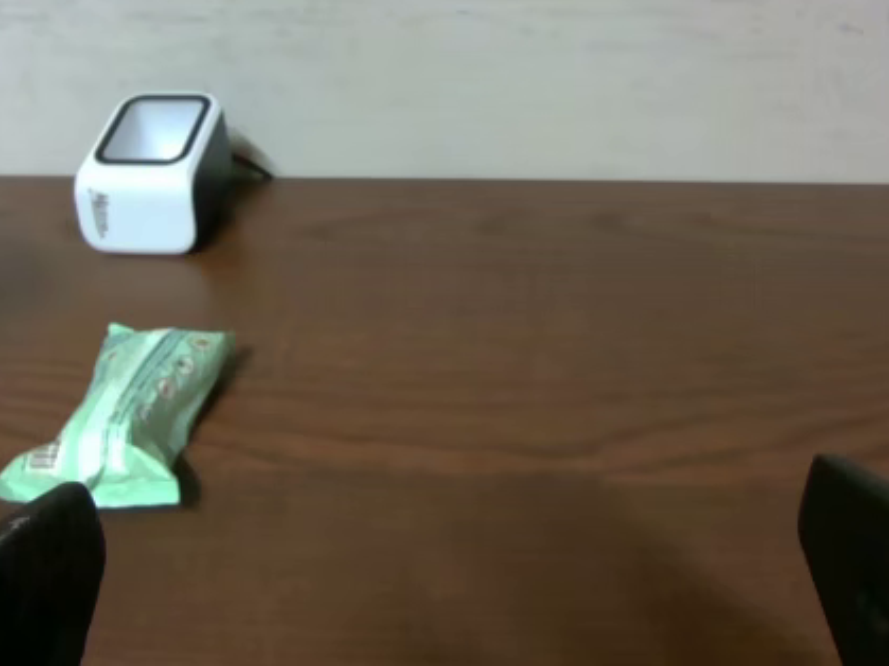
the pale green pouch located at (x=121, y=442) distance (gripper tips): 231 millimetres
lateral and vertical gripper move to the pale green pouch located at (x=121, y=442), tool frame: 130 millimetres left, then 108 millimetres down
